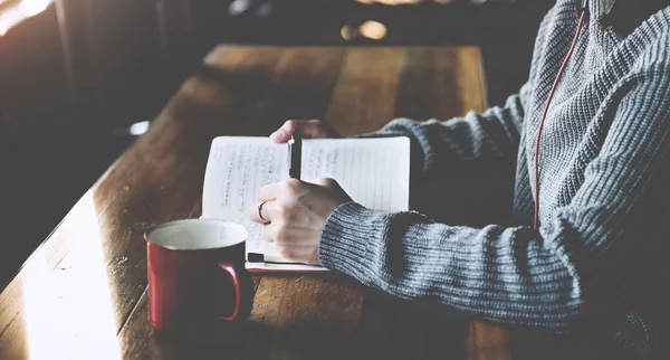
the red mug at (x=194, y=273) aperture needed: 0.1 meters.
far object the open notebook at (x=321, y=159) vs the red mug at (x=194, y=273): The open notebook.
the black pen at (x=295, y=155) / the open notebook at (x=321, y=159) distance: 0.1 meters.
